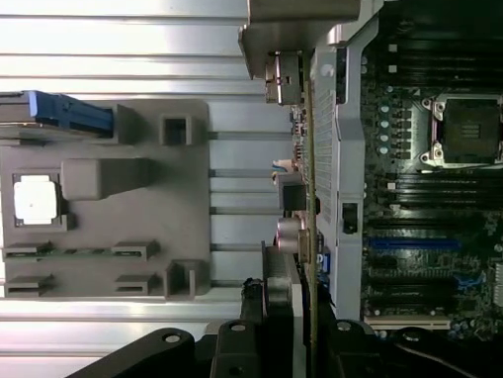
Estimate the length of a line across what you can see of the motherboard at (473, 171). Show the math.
True span ≈ 30.5 cm
Edges: (473, 42), (473, 337)
Span in the image = 337 − 42 = 295 px
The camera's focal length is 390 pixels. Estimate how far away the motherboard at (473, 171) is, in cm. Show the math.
Depth = focal length × true span / span in the image = 390 × 30.5 / 295 = 40.3 cm
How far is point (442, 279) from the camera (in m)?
0.401
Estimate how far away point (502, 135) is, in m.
0.393
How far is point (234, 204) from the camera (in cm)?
41.5
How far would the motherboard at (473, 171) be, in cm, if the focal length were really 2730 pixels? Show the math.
Depth = focal length × true span / span in the image = 2730 × 30.5 / 295 = 282.3 cm
